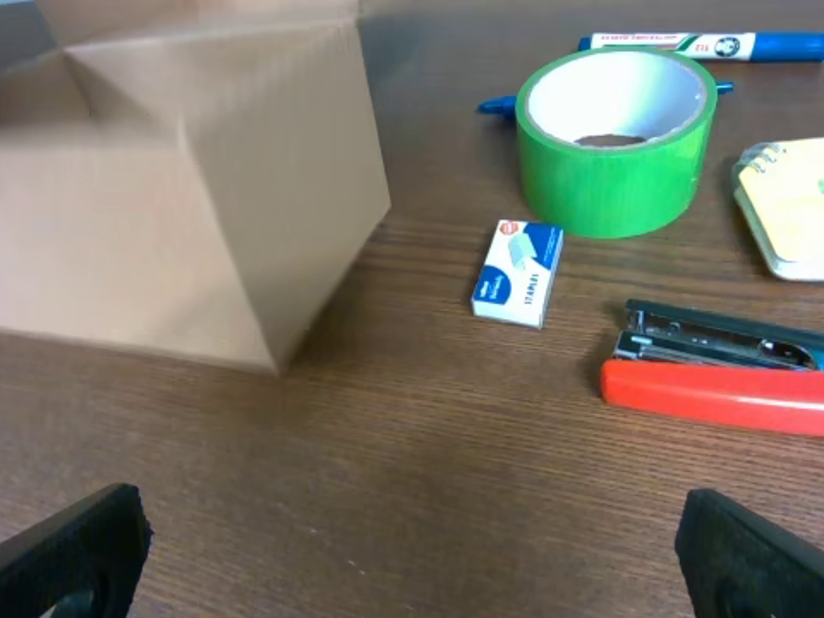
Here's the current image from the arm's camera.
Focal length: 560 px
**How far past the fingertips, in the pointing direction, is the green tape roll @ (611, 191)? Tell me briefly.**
180mm from the fingertips.

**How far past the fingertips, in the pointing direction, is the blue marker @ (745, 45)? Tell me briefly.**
290mm from the fingertips.

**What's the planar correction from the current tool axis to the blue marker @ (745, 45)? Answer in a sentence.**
It's 194mm right and 77mm up in the gripper's frame.

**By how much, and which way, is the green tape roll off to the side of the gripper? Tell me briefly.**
Estimate: 88mm right.

